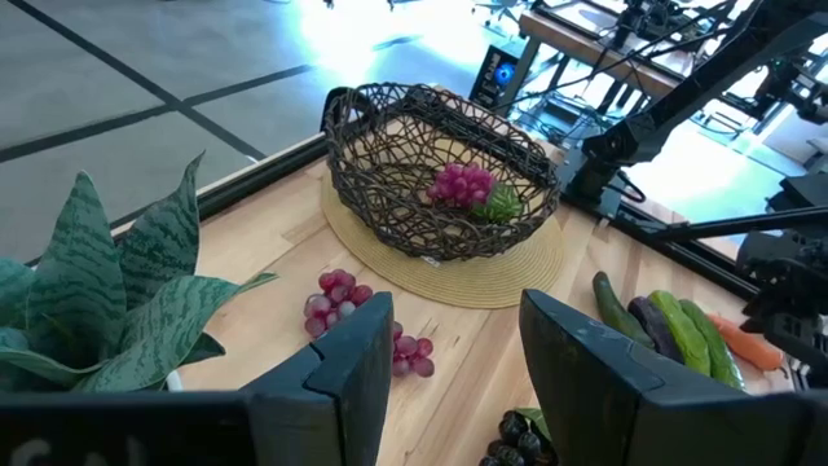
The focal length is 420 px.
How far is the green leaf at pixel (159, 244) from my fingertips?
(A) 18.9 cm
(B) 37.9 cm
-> A
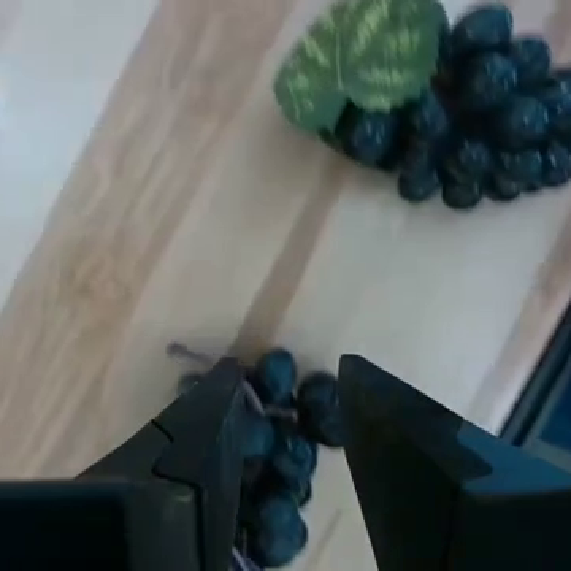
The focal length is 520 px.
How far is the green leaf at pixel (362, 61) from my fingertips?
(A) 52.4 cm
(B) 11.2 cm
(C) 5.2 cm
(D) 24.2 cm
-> B
